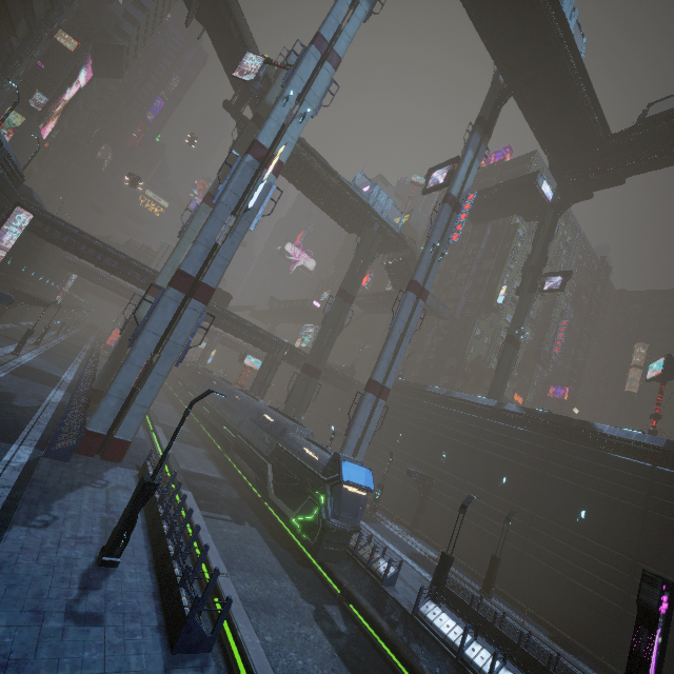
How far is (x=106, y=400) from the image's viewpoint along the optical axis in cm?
1650

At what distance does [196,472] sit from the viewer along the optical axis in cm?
2419

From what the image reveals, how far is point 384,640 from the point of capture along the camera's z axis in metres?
13.5

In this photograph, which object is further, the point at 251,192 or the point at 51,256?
the point at 51,256

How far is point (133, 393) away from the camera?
1752 cm

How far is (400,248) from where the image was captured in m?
43.7

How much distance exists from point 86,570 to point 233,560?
718 centimetres

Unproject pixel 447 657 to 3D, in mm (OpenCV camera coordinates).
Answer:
(4304, 12541, 13180)

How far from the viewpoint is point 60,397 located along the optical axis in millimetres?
23469

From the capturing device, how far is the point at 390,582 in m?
16.8

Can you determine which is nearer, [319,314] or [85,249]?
[85,249]

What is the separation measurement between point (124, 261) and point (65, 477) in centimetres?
2388

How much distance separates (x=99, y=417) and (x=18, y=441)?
296 cm

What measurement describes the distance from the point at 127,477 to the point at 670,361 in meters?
43.8

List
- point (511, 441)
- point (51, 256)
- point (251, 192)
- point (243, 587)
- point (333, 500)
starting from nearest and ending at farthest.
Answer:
point (243, 587) → point (333, 500) → point (251, 192) → point (511, 441) → point (51, 256)

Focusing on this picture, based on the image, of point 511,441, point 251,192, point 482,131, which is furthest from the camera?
point 482,131

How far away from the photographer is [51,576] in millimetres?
8570

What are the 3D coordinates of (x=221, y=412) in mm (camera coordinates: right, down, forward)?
(-12265, 8009, 35844)

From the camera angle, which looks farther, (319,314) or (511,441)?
(319,314)

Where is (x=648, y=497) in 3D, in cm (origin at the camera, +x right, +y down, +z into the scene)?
(2008, 1037, 2175)

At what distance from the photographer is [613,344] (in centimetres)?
7944

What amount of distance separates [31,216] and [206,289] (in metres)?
21.5

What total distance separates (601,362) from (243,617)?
94981 millimetres
